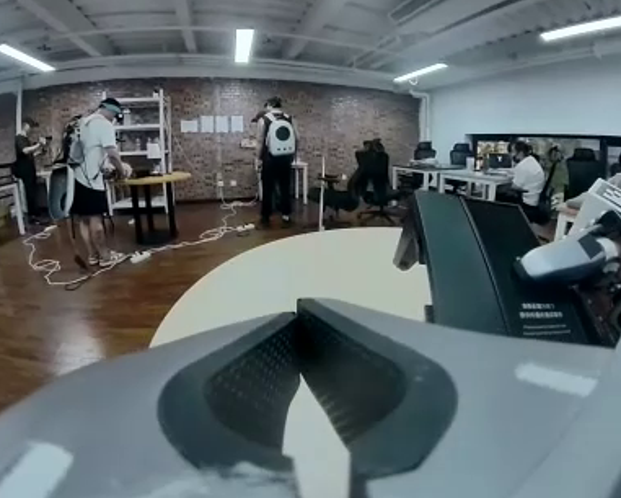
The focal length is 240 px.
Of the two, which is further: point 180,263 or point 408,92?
point 408,92

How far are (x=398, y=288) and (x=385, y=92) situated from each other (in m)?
5.487

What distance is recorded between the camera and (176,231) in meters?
2.807

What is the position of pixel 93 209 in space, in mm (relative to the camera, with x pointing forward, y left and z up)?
(1630, 1811, 213)

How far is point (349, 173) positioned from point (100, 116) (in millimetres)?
4431

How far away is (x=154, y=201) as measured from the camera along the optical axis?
3499 millimetres

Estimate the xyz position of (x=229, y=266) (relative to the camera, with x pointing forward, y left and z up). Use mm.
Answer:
(616, 204, -51)

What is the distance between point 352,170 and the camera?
4.963 meters

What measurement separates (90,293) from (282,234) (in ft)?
6.522

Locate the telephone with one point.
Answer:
(569, 258)

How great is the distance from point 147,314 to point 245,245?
1.270 meters

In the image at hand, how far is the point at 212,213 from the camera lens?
3605 mm

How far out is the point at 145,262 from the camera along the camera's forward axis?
2055 mm

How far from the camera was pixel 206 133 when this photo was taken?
3.700 m

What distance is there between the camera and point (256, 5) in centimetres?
203.7

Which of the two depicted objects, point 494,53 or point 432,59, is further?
point 432,59

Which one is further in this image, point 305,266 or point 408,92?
point 408,92

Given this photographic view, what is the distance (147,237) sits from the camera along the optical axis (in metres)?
2.541
